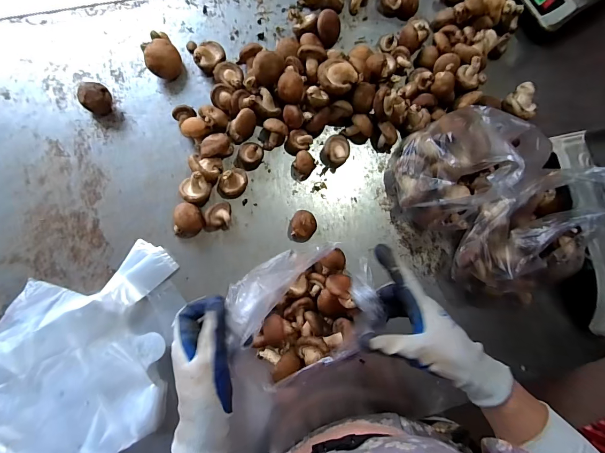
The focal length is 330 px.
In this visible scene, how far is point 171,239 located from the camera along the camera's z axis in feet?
1.71

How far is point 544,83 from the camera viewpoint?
2.177 feet

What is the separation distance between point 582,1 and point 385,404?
78.0cm

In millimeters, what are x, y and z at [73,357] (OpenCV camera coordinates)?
(-336, 192, 479)

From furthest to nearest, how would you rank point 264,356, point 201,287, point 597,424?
1. point 597,424
2. point 201,287
3. point 264,356

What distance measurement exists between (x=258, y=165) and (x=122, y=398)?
40.5 centimetres

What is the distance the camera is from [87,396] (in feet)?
1.54

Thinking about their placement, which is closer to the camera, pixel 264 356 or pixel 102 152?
pixel 264 356

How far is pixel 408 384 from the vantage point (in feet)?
1.83

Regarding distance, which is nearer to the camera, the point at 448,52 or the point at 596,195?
the point at 596,195

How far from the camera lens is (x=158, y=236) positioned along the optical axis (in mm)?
520

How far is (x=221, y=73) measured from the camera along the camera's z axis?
1.766 ft

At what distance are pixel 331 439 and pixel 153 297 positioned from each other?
0.33m

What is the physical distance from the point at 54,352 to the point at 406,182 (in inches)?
22.99

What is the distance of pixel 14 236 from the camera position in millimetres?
501

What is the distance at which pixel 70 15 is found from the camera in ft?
1.85

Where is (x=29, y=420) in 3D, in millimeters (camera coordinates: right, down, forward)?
(-387, 275, 464)

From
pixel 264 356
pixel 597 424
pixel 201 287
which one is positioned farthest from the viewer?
pixel 597 424

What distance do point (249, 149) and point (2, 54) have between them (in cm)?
44.2

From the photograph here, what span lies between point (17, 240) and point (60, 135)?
0.17m

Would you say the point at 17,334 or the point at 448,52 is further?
the point at 448,52

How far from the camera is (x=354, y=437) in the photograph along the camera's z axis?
0.41 metres

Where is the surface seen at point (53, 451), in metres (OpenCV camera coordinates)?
(-0.350, 0.316, 0.459)
